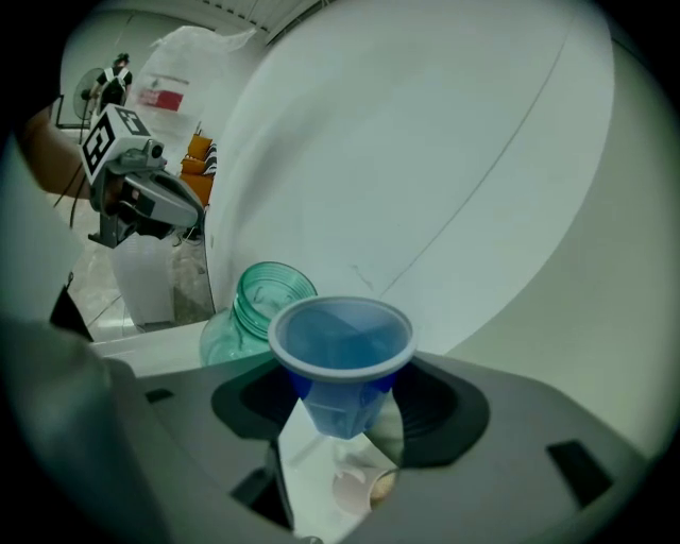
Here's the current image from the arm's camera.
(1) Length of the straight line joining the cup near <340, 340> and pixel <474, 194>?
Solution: 17.9 cm
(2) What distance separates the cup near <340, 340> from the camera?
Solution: 10.5 cm
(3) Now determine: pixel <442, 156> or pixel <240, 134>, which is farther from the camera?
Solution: pixel <240, 134>
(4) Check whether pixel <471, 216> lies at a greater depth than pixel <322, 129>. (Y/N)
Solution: N
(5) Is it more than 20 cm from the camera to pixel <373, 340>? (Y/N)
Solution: N
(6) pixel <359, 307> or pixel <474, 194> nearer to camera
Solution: pixel <359, 307>
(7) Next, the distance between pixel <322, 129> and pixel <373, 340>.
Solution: 35.7 cm
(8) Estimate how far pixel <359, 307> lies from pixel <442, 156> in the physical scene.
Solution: 18.2 cm
